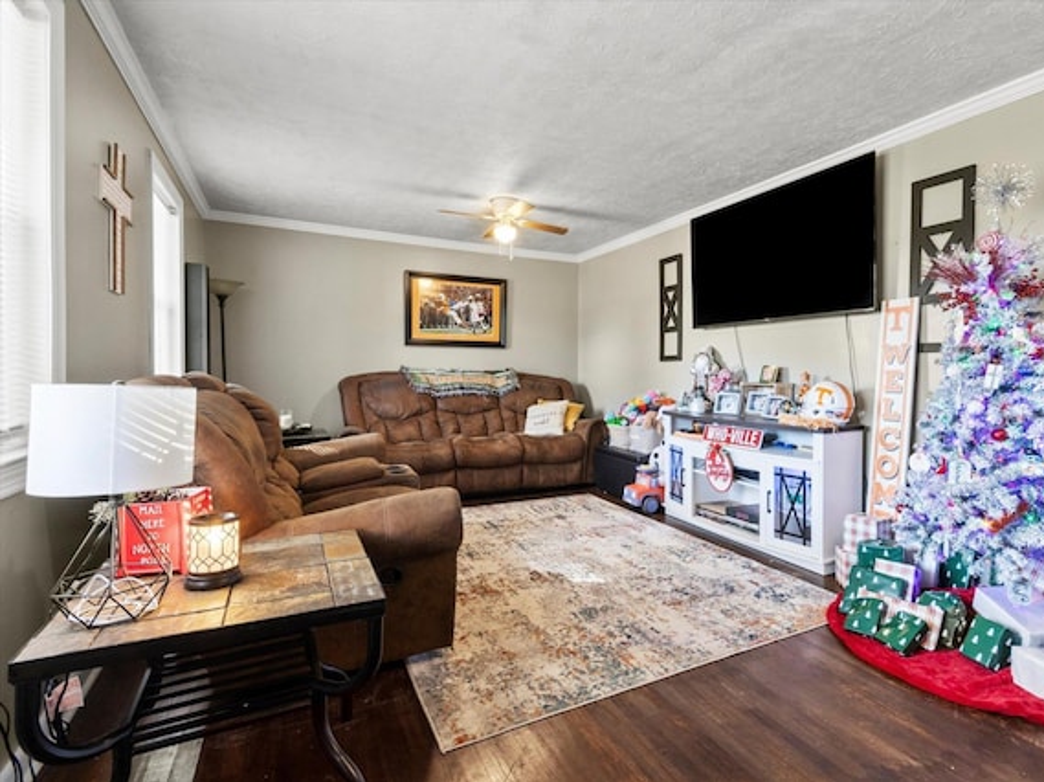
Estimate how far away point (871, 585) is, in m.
2.43
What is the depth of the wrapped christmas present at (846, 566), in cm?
281.2
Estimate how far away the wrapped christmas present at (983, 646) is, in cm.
202.0
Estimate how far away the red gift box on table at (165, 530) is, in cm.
138.3
